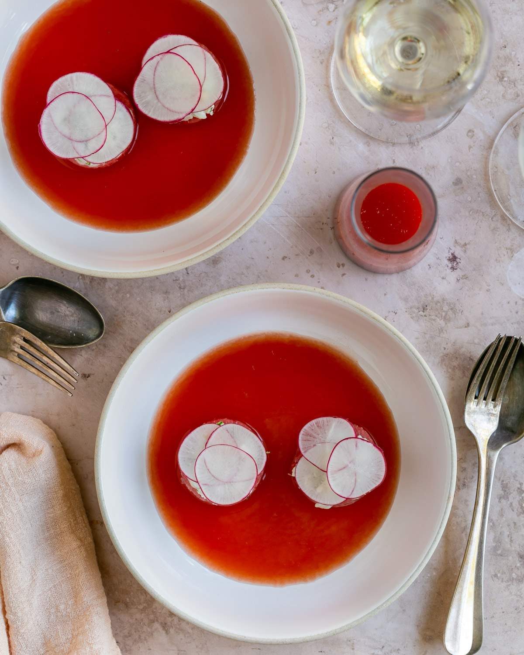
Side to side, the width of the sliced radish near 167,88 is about 0.041 metres.
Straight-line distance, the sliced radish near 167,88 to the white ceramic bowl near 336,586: 0.312 metres.
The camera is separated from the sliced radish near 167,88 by 0.531 metres.
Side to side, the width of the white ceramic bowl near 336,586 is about 0.213 metres.
